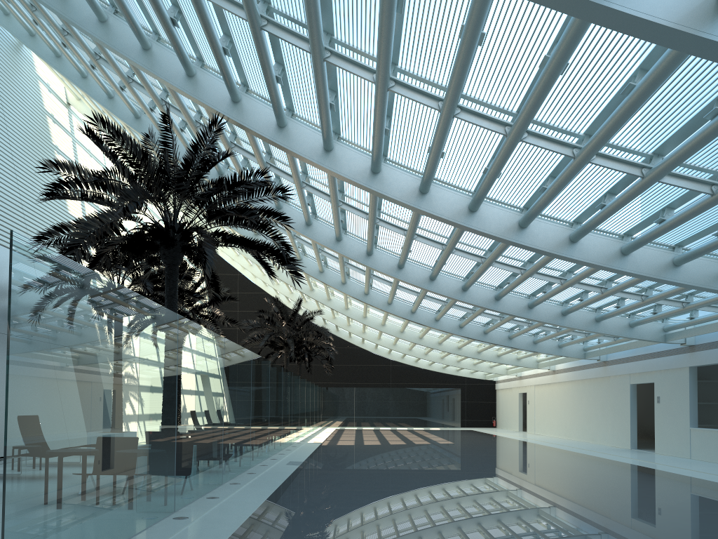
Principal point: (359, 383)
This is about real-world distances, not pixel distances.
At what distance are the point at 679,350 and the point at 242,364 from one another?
12.9 metres

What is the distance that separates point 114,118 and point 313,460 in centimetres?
1418

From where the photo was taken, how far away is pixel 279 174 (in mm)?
14345

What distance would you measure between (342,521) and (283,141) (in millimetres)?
7131

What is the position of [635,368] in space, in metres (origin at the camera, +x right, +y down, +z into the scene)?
(9.39, -0.52, 20.75)

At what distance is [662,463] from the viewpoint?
15876 millimetres

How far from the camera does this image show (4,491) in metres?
4.22

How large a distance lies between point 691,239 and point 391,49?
661cm

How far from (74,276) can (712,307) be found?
45.9 ft

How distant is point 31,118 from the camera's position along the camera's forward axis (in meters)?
20.0

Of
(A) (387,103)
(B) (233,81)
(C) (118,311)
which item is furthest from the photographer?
(B) (233,81)

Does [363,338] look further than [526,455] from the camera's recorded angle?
Yes

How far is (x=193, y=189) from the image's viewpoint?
37.6 feet

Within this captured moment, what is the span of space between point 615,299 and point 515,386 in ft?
69.3

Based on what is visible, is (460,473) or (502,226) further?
(460,473)

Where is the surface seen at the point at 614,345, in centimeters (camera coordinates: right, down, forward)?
(938, -138, 2244)

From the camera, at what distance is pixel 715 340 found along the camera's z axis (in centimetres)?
1611

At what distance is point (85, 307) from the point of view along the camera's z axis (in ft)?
17.8

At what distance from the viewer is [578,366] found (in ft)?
85.6

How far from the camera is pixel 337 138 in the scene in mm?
11346

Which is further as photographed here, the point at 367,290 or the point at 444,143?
the point at 367,290

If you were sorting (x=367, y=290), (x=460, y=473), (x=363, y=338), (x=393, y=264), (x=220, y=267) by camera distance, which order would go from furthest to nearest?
(x=220, y=267) → (x=363, y=338) → (x=367, y=290) → (x=393, y=264) → (x=460, y=473)

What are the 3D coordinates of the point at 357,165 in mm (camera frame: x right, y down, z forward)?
(-32, -3974, 11149)
